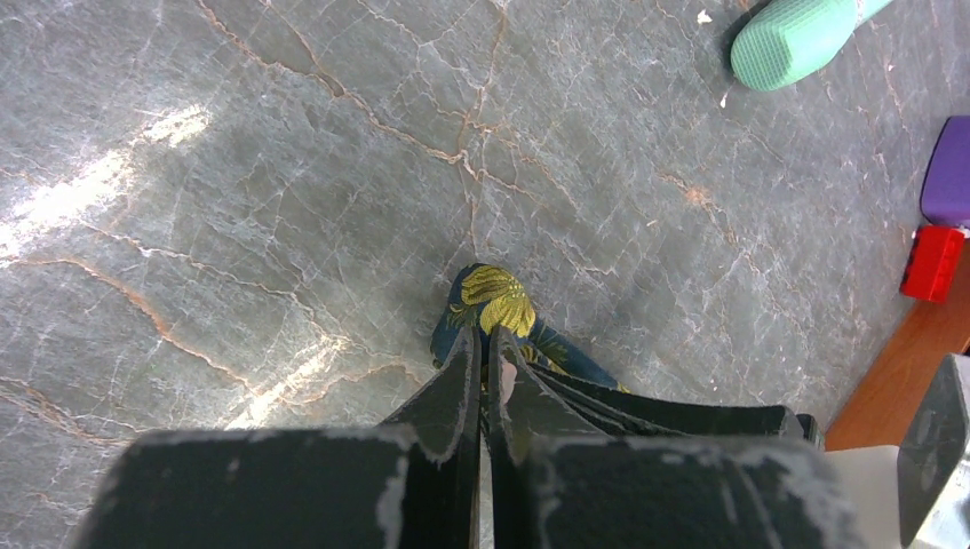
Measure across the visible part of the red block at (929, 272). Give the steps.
Actual size ≈ 6.4 cm
Edge pixels: (922, 299), (943, 226)
Apparent size = √((943 − 922)² + (299 − 226)²) = 76 px
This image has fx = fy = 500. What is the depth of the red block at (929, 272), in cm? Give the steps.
Depth = focal length × actual size ÷ apparent size = 500 × 6.4 ÷ 76 = 42.1 cm
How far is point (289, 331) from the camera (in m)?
0.193
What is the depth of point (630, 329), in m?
0.284
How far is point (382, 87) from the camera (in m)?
0.192
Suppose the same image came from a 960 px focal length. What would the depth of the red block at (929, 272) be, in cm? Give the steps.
Depth = focal length × actual size ÷ apparent size = 960 × 6.4 ÷ 76 = 80.8 cm
